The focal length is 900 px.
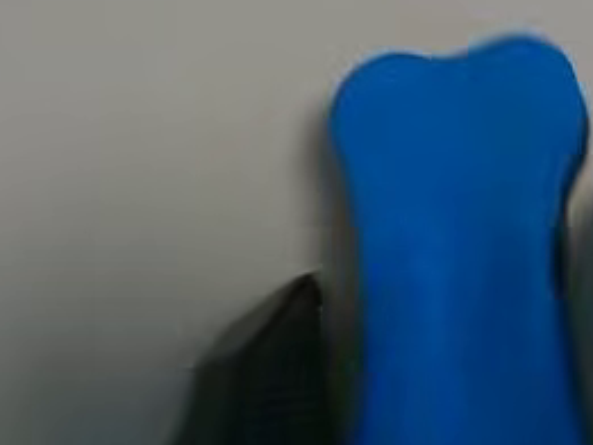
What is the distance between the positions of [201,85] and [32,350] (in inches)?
2.23

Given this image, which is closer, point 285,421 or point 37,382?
point 285,421

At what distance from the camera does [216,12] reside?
17.1cm

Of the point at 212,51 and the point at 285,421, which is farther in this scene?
the point at 212,51

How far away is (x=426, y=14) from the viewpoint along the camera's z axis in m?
0.160

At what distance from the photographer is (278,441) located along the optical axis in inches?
4.29

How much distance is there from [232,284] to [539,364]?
0.204 feet

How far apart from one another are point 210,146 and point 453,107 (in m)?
0.054

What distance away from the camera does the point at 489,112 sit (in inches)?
5.11

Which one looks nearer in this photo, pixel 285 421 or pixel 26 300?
pixel 285 421

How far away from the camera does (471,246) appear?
12.6cm

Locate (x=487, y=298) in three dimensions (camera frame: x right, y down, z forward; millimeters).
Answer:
(27, 11, 124)

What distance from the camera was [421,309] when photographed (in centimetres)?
12.6

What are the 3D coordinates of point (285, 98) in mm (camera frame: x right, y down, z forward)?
(-2, -23, 165)

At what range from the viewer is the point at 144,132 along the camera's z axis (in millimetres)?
172

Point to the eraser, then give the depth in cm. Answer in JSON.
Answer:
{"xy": [457, 291], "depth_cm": 12.5}

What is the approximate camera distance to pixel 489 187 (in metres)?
0.127
